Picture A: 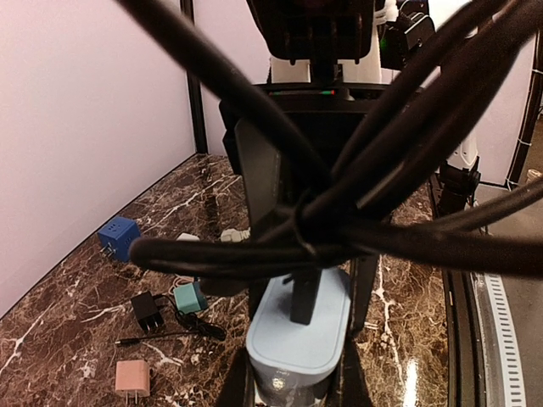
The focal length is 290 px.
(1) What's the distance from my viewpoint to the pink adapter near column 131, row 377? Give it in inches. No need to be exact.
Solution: around 3 inches
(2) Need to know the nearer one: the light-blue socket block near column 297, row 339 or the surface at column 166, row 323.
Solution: the light-blue socket block near column 297, row 339
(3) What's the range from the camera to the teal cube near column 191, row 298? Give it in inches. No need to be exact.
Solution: around 16 inches
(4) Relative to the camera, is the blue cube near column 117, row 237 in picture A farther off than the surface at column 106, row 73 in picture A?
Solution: nope
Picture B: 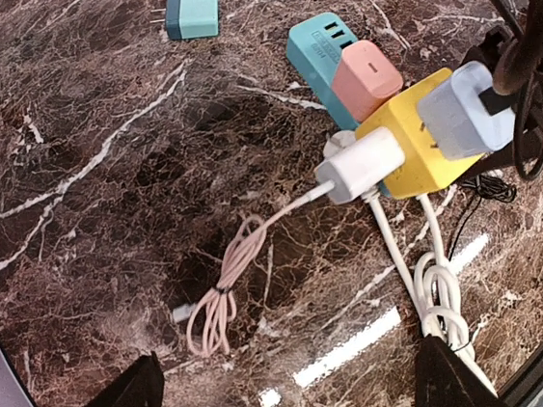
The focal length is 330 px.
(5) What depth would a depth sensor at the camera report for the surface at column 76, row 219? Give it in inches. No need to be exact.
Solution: around 9 inches
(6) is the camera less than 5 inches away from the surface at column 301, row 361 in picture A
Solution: yep
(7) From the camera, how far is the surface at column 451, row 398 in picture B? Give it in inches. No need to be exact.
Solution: around 3 inches
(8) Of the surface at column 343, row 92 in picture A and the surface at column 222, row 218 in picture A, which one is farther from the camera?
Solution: the surface at column 222, row 218 in picture A
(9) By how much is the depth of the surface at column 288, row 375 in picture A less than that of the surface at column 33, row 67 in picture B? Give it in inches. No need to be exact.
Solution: 7 inches
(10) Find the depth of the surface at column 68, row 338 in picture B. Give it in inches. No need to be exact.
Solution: around 9 inches
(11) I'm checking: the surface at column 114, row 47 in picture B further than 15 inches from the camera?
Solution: nope
